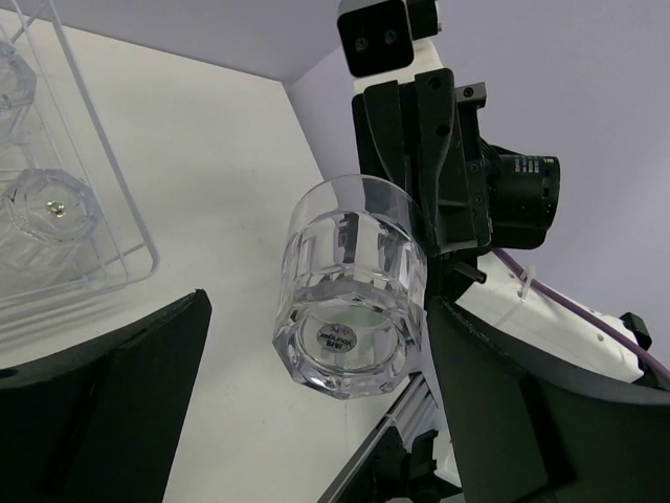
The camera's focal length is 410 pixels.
(1) Which lies at a shorter distance from the camera: the surface at (532, 384) or the surface at (164, 454)?
Solution: the surface at (532, 384)
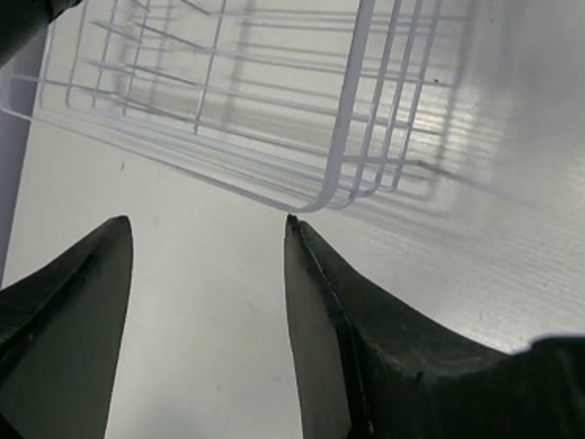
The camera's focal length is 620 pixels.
(2) Which lies at a shorter distance from the camera: the surface at (240, 314) or the surface at (493, 90)?
Solution: the surface at (493, 90)
